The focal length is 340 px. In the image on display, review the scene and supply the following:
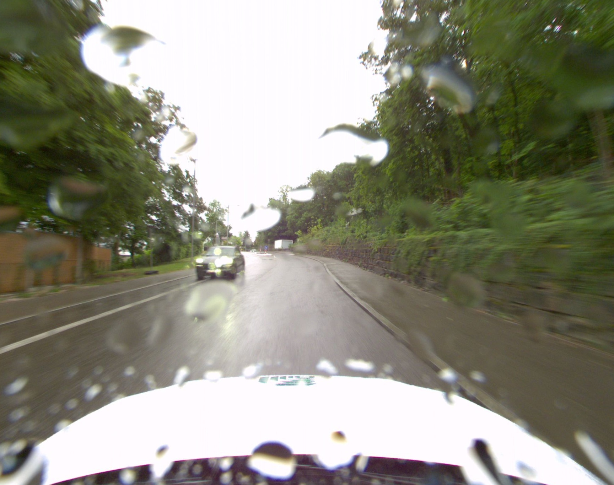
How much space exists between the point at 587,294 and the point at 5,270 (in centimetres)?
1335

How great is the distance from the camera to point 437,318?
7.22m

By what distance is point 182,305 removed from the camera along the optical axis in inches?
359

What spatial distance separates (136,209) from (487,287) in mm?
14647

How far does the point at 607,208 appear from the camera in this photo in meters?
5.69

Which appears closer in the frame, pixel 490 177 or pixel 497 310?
pixel 497 310

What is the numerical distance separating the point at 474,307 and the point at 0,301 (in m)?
11.8

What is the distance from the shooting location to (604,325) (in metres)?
5.10

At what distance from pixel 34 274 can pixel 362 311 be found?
1020 cm

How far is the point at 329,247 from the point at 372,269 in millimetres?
28095

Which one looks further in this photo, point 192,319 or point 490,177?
point 490,177

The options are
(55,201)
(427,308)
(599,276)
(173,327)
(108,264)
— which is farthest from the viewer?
(108,264)

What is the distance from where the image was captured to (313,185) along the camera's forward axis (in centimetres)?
7859

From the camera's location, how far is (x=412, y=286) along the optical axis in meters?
12.6

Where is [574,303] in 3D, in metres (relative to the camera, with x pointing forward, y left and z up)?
(5.67, -4.12, -0.93)

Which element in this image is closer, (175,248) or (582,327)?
(582,327)

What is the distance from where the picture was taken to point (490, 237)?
8.38 metres

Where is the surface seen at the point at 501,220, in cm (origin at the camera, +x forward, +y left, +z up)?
(869, -463, 53)

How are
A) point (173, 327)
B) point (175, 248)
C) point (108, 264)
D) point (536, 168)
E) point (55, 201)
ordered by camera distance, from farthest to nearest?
point (175, 248) > point (108, 264) > point (536, 168) > point (55, 201) > point (173, 327)

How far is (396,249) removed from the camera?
16119 mm

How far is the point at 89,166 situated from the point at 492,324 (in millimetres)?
12962

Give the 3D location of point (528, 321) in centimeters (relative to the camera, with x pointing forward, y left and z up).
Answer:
(657, -399, -142)

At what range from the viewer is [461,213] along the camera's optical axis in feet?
36.1
